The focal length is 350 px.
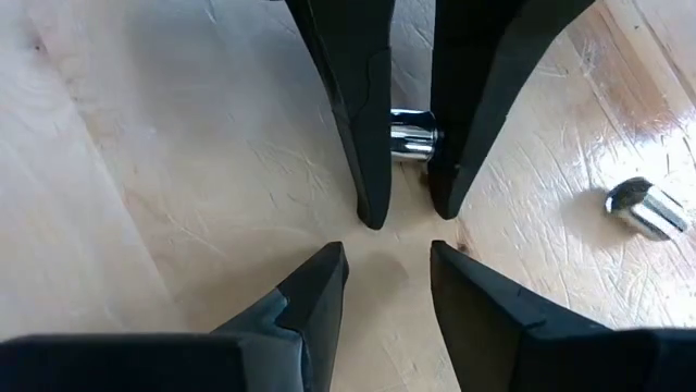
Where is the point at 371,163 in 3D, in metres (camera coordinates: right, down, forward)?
(0.005, -0.009, 0.094)

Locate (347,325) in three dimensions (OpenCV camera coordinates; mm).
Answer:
(-2, 39, 108)

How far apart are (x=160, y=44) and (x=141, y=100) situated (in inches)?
0.76

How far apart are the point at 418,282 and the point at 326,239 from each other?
0.033 meters

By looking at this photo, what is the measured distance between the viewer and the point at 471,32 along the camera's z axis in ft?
0.305

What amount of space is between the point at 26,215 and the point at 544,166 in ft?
0.546

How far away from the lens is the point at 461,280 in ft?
0.260

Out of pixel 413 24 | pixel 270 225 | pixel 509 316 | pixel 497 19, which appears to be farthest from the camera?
pixel 413 24

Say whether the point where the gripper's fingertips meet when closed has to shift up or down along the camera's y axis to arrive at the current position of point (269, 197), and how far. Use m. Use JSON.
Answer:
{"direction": "up", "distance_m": 0.019}

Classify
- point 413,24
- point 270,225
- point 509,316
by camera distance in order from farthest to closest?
point 413,24, point 270,225, point 509,316

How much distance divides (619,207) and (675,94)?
0.224 feet

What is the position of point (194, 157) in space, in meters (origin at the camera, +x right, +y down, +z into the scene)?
(-0.048, -0.012, 0.106)

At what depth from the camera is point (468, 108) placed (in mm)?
96

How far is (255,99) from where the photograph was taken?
113 mm

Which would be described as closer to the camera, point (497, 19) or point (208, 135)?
point (497, 19)

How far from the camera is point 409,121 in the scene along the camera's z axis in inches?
4.38

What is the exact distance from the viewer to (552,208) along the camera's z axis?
0.432 feet

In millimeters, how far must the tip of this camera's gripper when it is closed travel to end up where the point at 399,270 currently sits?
9

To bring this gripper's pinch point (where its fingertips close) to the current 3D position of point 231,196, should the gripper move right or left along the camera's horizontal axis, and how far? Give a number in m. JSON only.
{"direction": "left", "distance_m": 0.048}

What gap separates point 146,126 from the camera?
4.09 inches

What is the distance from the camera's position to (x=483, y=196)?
126 mm

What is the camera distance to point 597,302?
0.130 meters

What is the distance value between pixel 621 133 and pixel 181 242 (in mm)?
172

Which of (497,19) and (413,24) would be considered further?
(413,24)

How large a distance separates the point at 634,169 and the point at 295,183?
138mm

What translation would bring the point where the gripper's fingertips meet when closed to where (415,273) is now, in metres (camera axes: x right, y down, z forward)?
(0.010, 0.006, 0.007)

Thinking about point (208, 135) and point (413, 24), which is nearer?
point (208, 135)
